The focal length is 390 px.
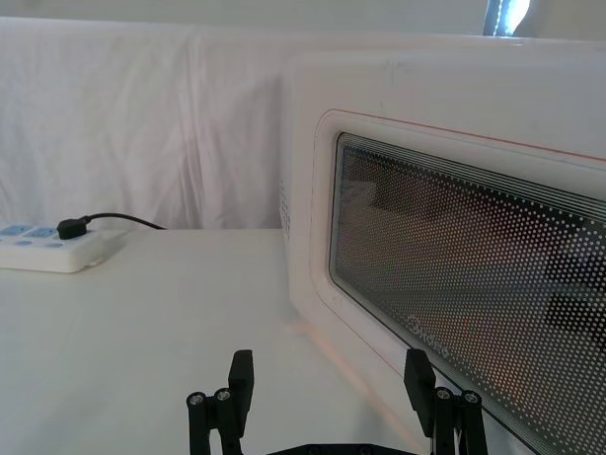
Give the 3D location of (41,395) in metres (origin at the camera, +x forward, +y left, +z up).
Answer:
(0.298, 0.200, -0.129)

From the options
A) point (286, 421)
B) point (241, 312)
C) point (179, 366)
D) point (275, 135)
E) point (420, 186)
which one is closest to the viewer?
point (420, 186)

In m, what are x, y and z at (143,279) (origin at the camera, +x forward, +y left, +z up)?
(0.472, 0.192, -0.063)

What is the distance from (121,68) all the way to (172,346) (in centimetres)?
45.4

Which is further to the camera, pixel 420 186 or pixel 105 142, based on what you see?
pixel 105 142

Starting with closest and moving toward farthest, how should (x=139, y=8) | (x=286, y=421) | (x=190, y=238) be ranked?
(x=286, y=421)
(x=190, y=238)
(x=139, y=8)

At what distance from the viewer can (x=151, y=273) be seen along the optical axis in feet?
1.595

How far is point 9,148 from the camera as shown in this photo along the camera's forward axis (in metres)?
0.625

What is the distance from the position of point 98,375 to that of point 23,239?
0.919ft

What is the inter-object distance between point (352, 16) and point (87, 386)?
0.822m

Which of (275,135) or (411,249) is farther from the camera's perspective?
(275,135)

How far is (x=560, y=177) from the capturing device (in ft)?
0.495

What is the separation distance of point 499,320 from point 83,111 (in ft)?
2.144

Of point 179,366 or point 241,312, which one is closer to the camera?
point 179,366

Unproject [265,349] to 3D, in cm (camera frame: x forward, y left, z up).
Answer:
(35.6, 3.4, -11.1)

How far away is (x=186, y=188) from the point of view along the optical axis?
0.671 m

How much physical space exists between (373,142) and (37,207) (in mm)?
642

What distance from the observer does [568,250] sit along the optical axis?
0.506 feet

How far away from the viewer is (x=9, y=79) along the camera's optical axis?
59.1 centimetres

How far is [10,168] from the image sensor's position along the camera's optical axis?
63.5cm

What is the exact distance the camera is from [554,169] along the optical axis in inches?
5.99

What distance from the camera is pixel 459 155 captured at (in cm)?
19.2

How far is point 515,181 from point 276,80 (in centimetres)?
51.9
